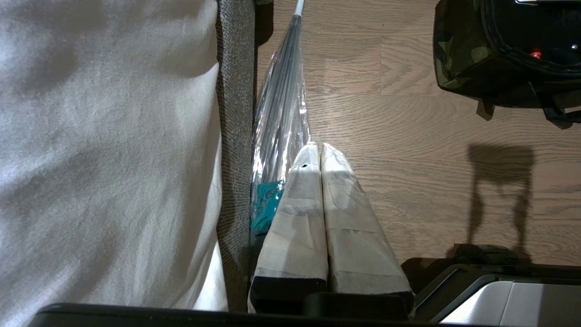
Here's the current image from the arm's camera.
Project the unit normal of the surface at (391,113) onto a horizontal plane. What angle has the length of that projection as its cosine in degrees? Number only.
90
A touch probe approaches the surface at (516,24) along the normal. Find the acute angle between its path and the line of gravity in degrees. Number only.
2
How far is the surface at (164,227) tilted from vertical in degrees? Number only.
9
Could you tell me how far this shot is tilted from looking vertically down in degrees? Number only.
5
